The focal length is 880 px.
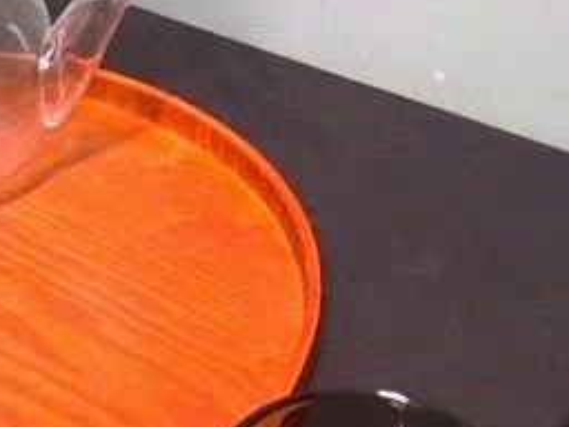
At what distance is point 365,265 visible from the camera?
1.108 ft

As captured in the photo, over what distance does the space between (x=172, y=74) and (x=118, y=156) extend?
10.2 centimetres

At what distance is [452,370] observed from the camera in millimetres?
287

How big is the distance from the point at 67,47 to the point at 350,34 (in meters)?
0.19

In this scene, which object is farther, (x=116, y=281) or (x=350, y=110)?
(x=350, y=110)

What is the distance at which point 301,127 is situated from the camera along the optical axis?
1.425ft

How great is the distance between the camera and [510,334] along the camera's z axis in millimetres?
306

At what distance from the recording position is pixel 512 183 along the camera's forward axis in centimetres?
40.3

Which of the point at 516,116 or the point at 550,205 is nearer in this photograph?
the point at 550,205

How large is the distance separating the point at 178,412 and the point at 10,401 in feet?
0.17

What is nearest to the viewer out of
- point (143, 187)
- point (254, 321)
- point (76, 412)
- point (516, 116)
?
point (76, 412)

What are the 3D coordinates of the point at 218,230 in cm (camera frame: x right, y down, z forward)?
(-2.5, 0.7, 34.4)

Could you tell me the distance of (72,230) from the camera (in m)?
0.34

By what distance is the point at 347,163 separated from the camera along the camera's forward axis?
0.41 metres

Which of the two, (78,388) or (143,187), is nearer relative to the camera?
(78,388)

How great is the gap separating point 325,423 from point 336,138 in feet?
0.81

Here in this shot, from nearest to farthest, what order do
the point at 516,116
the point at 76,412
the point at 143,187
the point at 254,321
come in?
the point at 76,412 < the point at 254,321 < the point at 143,187 < the point at 516,116

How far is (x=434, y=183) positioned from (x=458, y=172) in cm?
1.9

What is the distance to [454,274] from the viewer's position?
0.34 metres

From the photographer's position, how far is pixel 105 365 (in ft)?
0.90

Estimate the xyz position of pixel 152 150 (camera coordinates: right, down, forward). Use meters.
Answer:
(-0.057, -0.027, 0.394)

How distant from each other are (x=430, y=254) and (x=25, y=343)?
6.19 inches

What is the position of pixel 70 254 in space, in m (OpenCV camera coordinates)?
(-0.078, 0.016, 0.324)
